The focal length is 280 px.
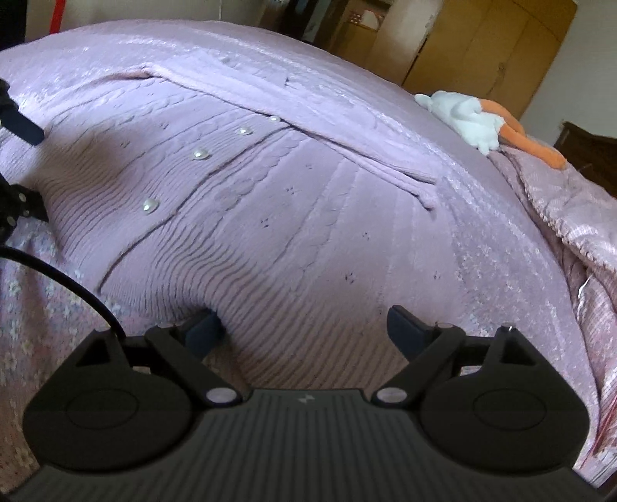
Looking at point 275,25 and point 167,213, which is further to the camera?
point 275,25

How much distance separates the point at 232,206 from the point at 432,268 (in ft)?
0.590

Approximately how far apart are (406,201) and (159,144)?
0.262 meters

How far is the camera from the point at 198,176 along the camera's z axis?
20.6 cm

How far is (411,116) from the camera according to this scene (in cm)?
76.1

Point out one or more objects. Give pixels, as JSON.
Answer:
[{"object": "black cable", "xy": [56, 274]}, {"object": "pink quilt", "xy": [571, 209]}]

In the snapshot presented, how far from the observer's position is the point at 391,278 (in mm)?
215

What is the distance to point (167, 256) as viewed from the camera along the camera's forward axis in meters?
0.155

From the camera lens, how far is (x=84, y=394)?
0.044 meters

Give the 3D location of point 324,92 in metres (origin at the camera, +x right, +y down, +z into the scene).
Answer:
(0.037, -0.310, 0.544)

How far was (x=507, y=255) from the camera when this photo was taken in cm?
34.3

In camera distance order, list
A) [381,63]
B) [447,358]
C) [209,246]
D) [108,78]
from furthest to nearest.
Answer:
[381,63] > [108,78] > [209,246] > [447,358]

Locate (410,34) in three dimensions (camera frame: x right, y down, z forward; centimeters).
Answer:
(100.3, -200.3, 213.5)

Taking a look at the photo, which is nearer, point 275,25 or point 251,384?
point 251,384

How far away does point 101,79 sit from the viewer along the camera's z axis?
0.280m

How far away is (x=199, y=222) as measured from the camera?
0.179m

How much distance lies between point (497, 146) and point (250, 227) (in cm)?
113.5

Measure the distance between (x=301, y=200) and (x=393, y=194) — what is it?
128mm
